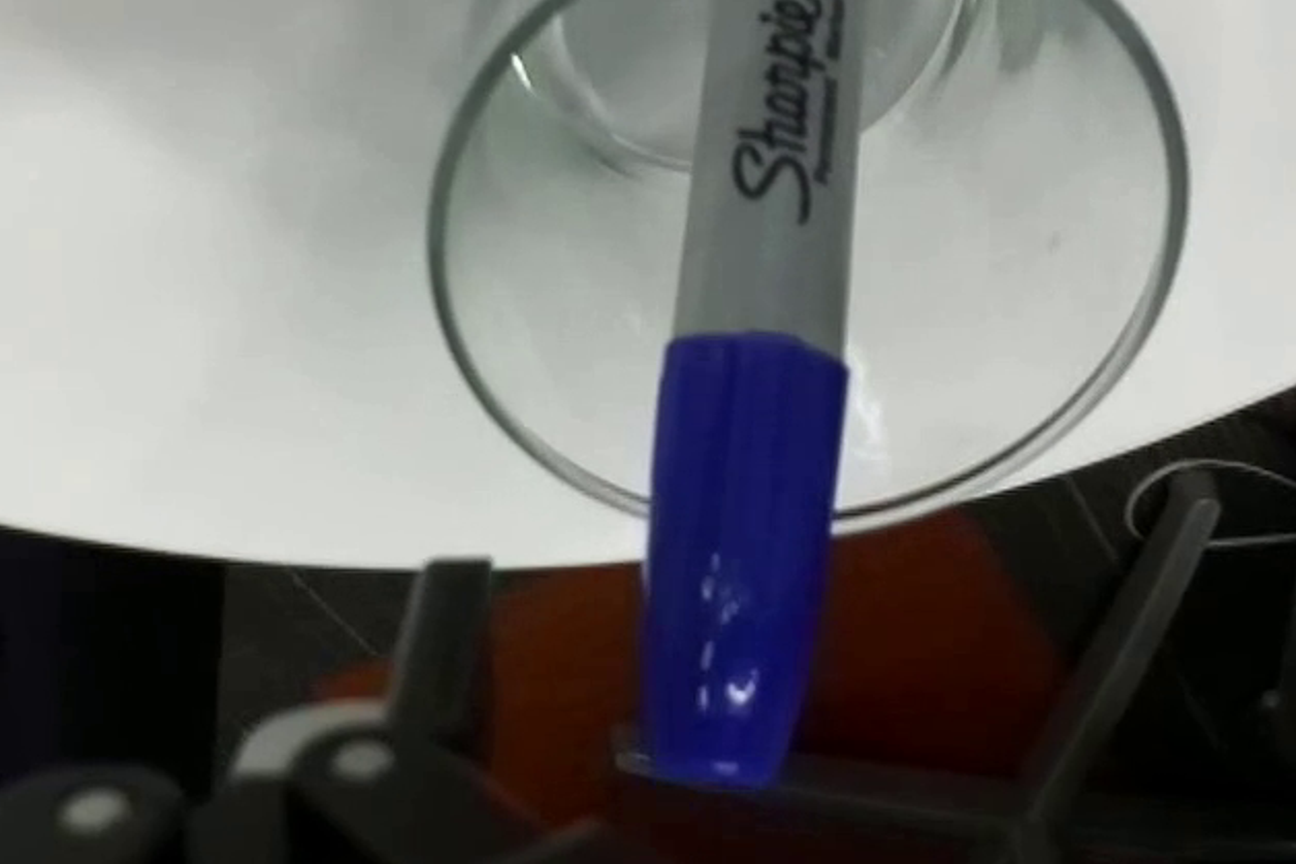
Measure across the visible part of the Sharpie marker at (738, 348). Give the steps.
True span ≈ 2.1 cm
Endpoints: (667, 340), (844, 360)
Apparent span = √((844 − 667)² + (360 − 340)²) = 178 px
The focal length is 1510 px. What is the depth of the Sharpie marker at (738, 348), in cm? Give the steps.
Distance from the camera = focal length × true span ÷ apparent span = 1510 × 2.1 ÷ 178 = 17.8 cm
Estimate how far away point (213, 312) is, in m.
0.28
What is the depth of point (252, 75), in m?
0.25
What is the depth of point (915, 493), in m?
0.20
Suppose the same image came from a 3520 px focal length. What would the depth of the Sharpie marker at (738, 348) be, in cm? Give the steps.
Distance from the camera = focal length × true span ÷ apparent span = 3520 × 2.1 ÷ 178 = 41.5 cm
